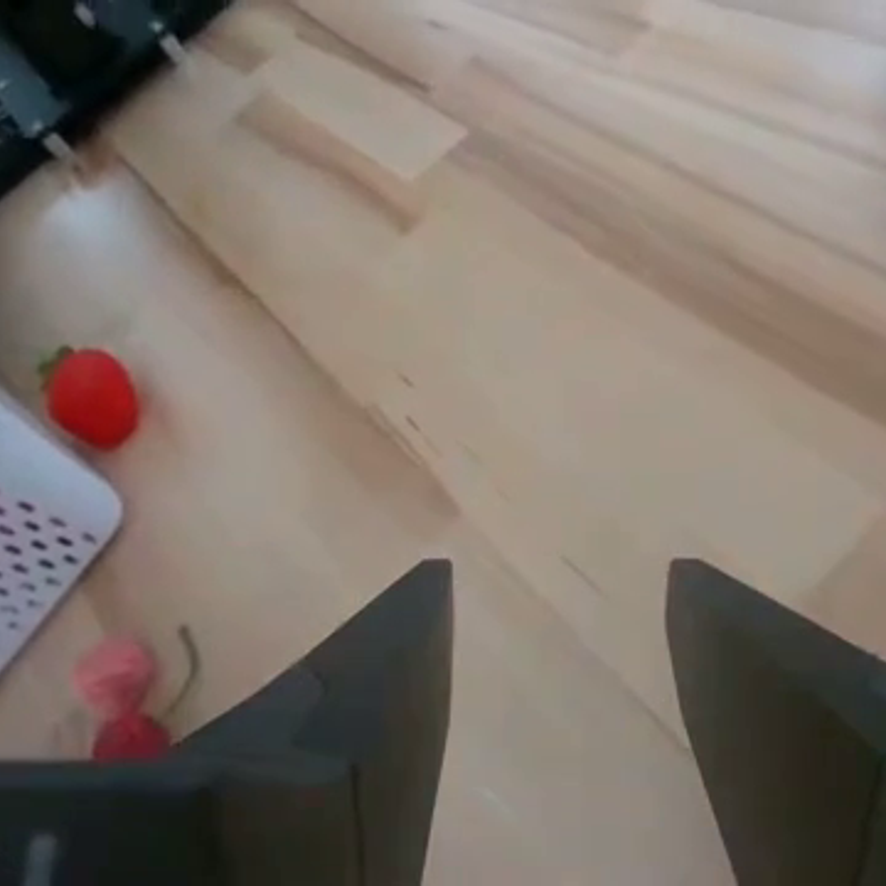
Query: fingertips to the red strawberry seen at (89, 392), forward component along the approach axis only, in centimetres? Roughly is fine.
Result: 26 centimetres.
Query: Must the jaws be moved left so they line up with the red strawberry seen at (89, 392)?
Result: Yes.
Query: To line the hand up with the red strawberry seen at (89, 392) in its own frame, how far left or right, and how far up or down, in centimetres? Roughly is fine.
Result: 20 centimetres left / 5 centimetres down.
